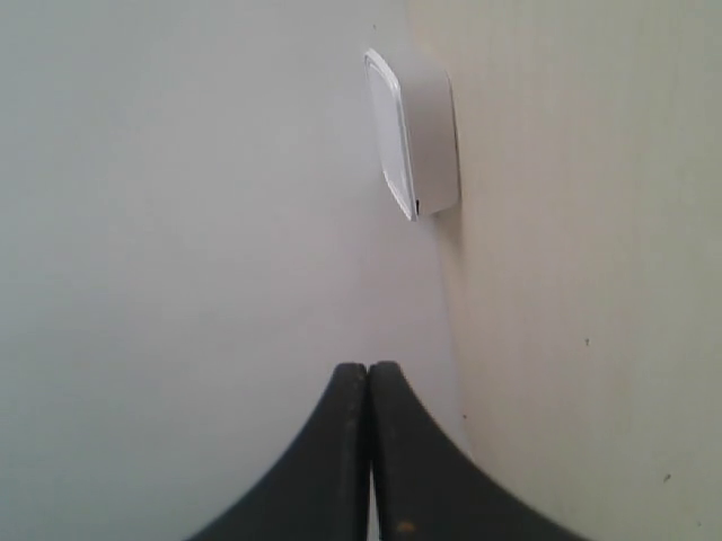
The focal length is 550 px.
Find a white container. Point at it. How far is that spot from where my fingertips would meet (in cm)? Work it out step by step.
Where the fingertips would meet: pixel (366, 404), depth ≈ 12.0 cm
White container: pixel (414, 135), depth ≈ 59.9 cm
Forward = object depth - fingertip depth = 59.9 - 12.0 = 47.9 cm
Right of the fingertips ≈ 5.8 cm
Down from the fingertips ≈ -15.5 cm
Total distance = √(forward² + right² + down²) = √(47.9² + 5.8² + (-15.5)²) = 50.7 cm
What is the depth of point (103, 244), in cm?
69.5
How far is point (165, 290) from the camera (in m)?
0.753
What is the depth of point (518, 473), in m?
0.800
